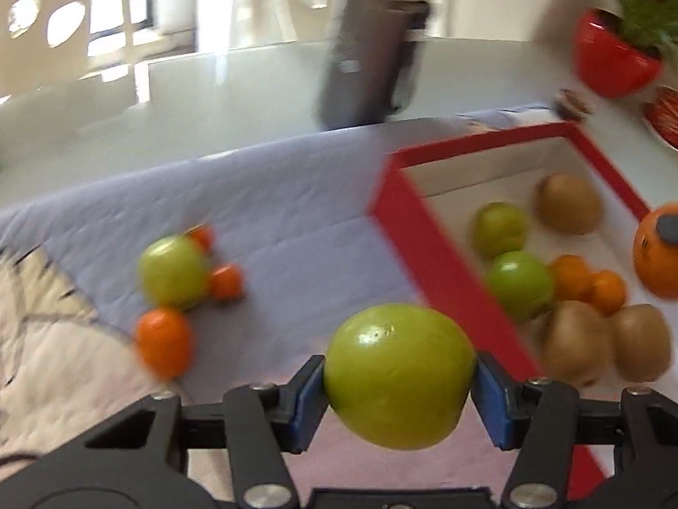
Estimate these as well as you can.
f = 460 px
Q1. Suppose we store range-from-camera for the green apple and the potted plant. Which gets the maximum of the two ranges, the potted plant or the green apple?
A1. The potted plant

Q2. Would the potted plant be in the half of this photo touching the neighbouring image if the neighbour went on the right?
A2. Yes

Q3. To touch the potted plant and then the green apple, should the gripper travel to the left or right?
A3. Left

